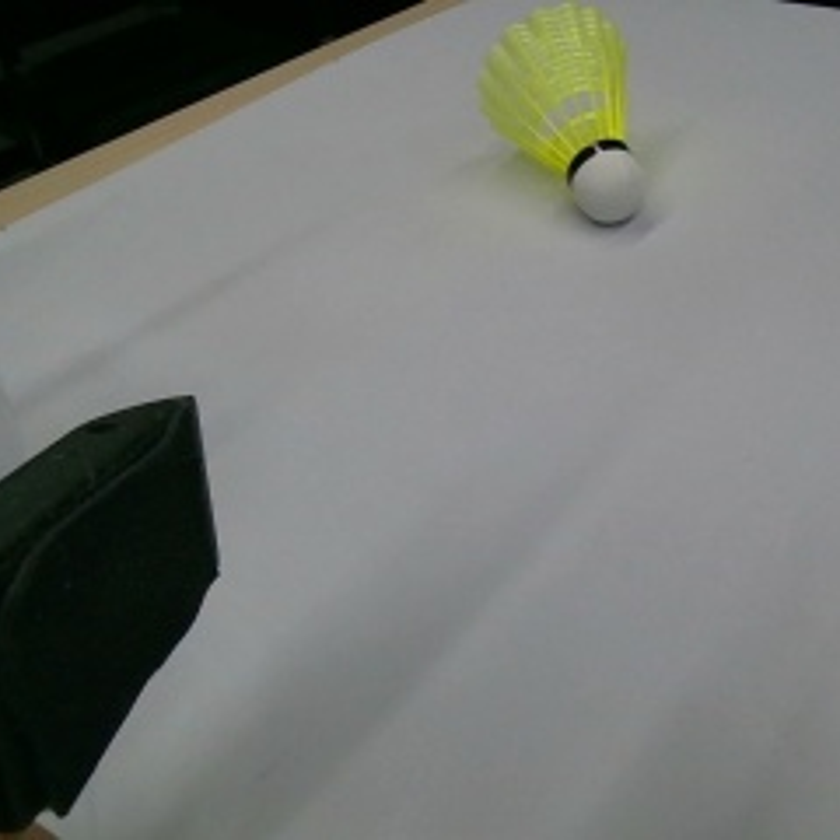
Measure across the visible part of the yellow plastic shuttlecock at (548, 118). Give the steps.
Actual size: about 5.6 cm
Opposite edges: (494, 126), (626, 108)
Apparent size = sqrt((626 - 494)^2 + (126 - 108)^2) = 133 px
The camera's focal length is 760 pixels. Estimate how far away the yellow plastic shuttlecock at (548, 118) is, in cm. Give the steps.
Distance from the camera = focal length * actual size / apparent size = 760 * 5.6 / 133 = 32.0 cm
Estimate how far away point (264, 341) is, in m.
0.260
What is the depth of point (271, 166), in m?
0.353
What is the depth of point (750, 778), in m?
0.148
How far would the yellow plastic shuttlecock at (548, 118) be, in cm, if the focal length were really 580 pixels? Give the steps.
Distance from the camera = focal length * actual size / apparent size = 580 * 5.6 / 133 = 24.4 cm
